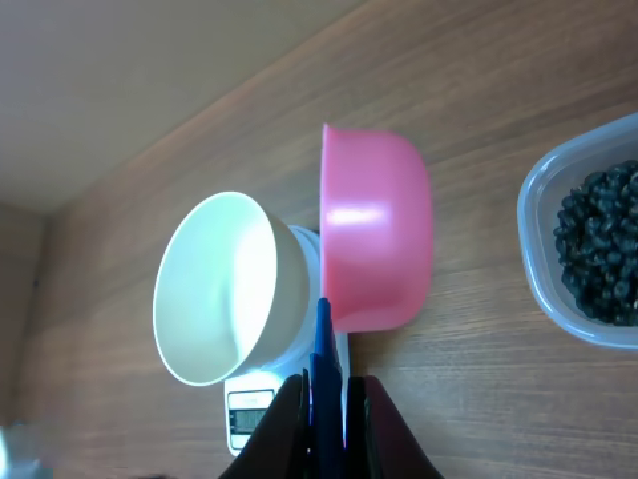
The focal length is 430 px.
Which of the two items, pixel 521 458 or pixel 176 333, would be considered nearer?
pixel 521 458

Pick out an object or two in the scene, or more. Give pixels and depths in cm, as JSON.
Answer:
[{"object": "round pink plastic scoop", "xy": [372, 228], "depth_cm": 12.7}]

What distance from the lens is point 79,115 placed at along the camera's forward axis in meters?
0.68

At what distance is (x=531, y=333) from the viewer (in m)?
0.29

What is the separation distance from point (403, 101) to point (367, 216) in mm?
326

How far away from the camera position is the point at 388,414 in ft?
0.24

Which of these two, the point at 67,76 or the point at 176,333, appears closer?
the point at 176,333

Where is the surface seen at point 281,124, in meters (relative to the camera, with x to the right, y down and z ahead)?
(-0.046, -0.142, 0.535)

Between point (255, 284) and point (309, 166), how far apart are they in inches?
5.69

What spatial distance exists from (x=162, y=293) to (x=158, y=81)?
0.34 m

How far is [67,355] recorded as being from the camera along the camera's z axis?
2.521 ft

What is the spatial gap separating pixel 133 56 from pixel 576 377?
0.60 meters

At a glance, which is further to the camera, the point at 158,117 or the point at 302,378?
the point at 158,117

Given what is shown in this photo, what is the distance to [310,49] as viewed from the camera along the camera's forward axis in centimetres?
53.3

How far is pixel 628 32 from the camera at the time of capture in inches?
11.77

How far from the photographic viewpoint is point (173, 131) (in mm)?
716

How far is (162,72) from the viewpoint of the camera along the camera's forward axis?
0.60m

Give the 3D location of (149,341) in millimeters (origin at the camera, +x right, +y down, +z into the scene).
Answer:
(-235, 141, 608)
